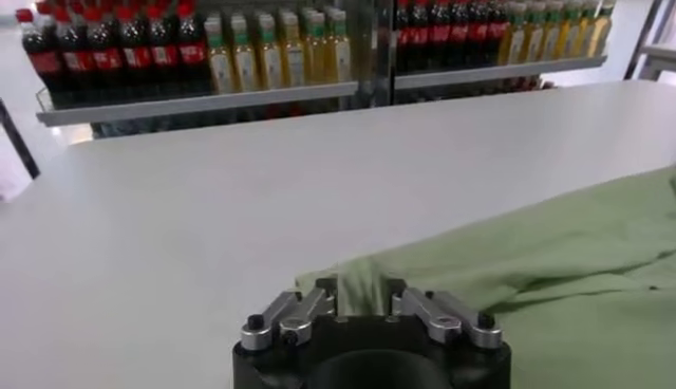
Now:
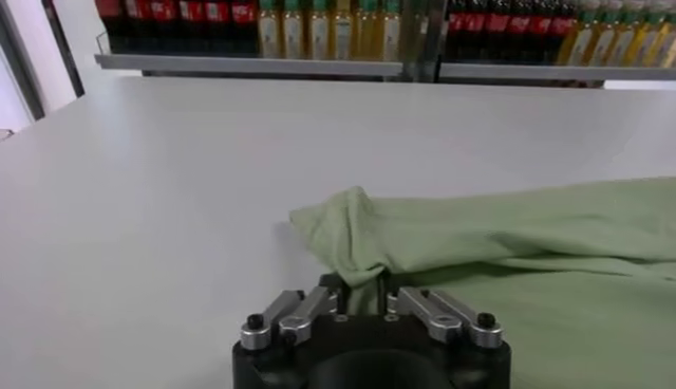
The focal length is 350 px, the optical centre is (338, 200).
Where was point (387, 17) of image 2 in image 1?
[336, 40]
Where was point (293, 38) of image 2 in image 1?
[246, 71]
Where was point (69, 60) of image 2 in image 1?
[8, 124]
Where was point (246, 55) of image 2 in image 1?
[201, 93]
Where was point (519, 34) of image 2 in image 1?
[460, 41]
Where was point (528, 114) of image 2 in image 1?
[491, 125]
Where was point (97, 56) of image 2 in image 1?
[39, 115]
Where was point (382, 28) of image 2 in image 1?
[334, 51]
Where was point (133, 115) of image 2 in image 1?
[104, 185]
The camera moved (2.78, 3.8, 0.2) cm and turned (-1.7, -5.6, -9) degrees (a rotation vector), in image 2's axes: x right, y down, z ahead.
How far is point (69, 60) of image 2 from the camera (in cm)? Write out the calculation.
Same point in image 1: (8, 124)
Lens distortion: small
Corrected for the turn = (8, 124) rotated by (1.7, 5.6, 9) degrees = (80, 75)
Shift in y = 75 - 60 = 15 px
Pixels from centre = 75 - 200 = -125 px
Depth = (focal length * move down - pixels from centre * move ahead) / shift = (350 * 3.8 - (-125) * 0.2) / 15 = (1330 - (-25)) / 15 = 1355 / 15 = 90.3 cm
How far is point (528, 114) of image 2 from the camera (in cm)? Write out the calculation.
Same point in image 1: (491, 125)
Lens distortion: small
Corrected for the turn = (491, 125) rotated by (1.7, 5.6, 9) degrees = (546, 139)
Shift in y = 139 - 114 = 25 px
Pixels from centre = 139 - 200 = -61 px
Depth = (focal length * move down - pixels from centre * move ahead) / shift = (350 * 3.8 - (-61) * 0.2) / 25 = (1330 - (-12.2)) / 25 = 1342.2 / 25 = 53.7 cm
